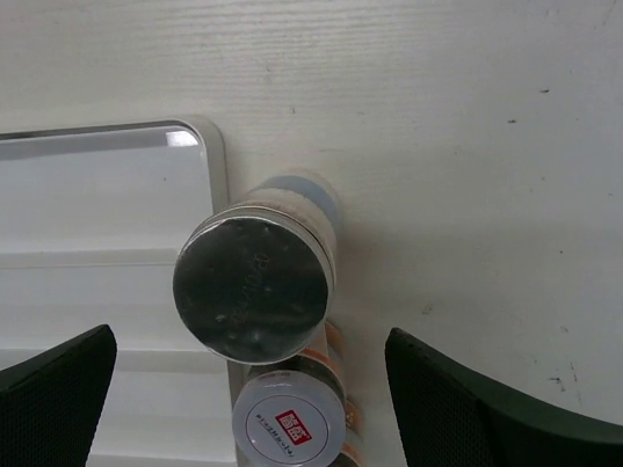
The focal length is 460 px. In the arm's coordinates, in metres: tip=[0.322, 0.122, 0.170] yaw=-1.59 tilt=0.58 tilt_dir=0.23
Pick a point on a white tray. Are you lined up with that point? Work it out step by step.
White tray: pixel (37, 238)
Going straight down, the gripper lands at: (257, 318)
Error right in the picture ≈ -0.189 m
Error up in the picture ≈ -0.010 m, ignoring height (the point only appears above the landing spot because of the viewpoint)
Picture right, in the arm's axes = (cos(yaw), sin(yaw)) = (cos(-1.59), sin(-1.59)) = (-0.019, -1.000)
Picture up, in the arm's axes = (-sin(yaw), cos(yaw)) = (1.000, -0.019)
Move = error right × picture right + error up × picture up = -0.189 × (-0.019, -1.000) + (-0.010) × (1.000, -0.019) = (-0.006, 0.189) m
Goal = tip + move = (0.322, 0.122) + (-0.006, 0.189) = (0.316, 0.311) m
Length of the move = √((-0.006)² + 0.189²) = 0.189 m
Lined up (within 0.02 m)? 0.189 ≥ 0.02, so no
